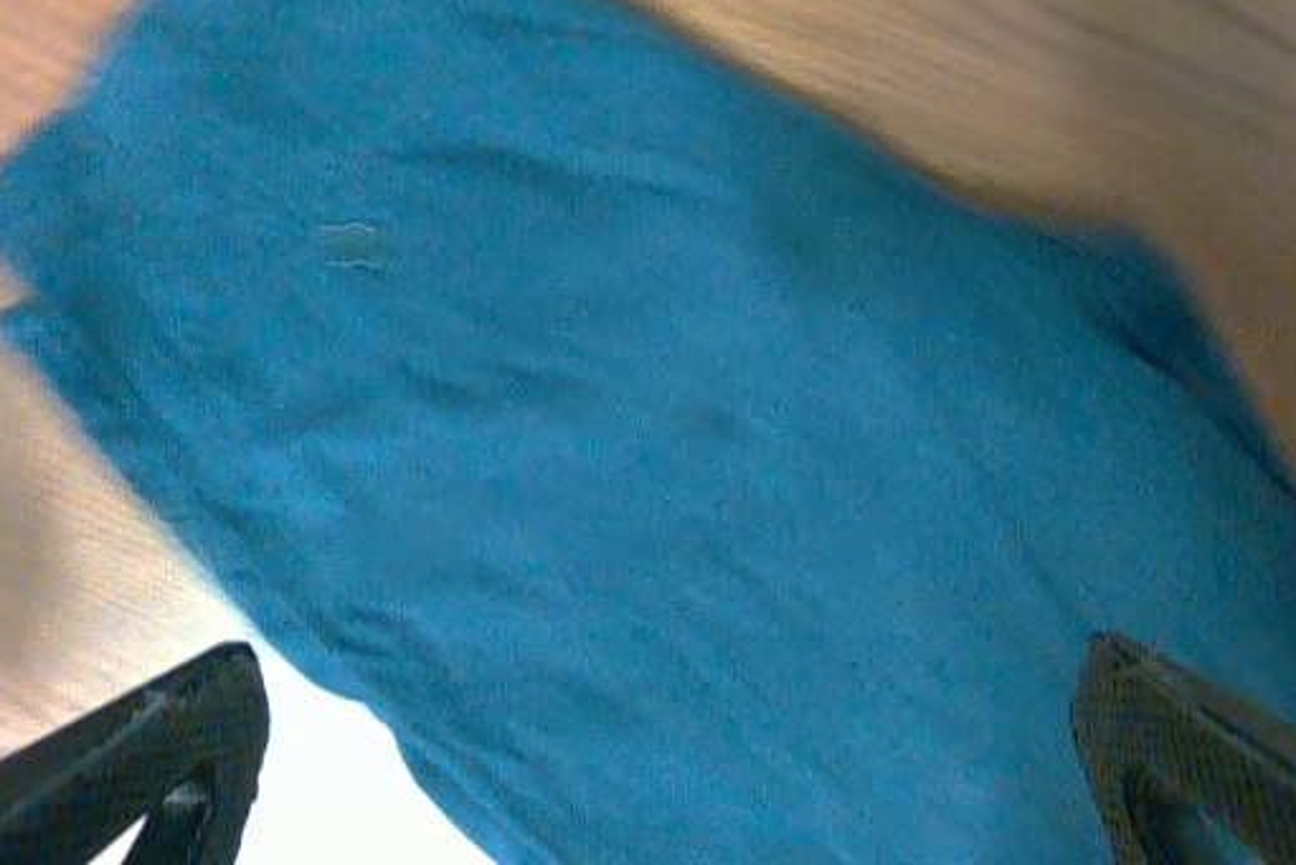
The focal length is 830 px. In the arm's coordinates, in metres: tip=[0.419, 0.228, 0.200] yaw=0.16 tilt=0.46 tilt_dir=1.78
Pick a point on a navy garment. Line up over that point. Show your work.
Navy garment: at (678, 455)
Spot straight below the gripper: (678, 521)
Gap right in the image ≈ 0.001 m
Gap up in the image ≈ 0.023 m
Image right, in the arm's axes = (cos(yaw), sin(yaw)) = (cos(0.16), sin(0.16)) = (0.987, 0.159)
Image up, in the arm's axes = (-sin(yaw), cos(yaw)) = (-0.159, 0.987)
Move = gap right × image right + gap up × image up = 0.001 × (0.987, 0.159) + 0.023 × (-0.159, 0.987) = (-0.003, 0.023) m
Target = tip + move = (0.419, 0.228) + (-0.003, 0.023) = (0.416, 0.251) m
Length of the move = √((-0.003)² + 0.023²) = 0.023 m
Lined up already (within 0.02 m)? 0.023 ≥ 0.02, so no
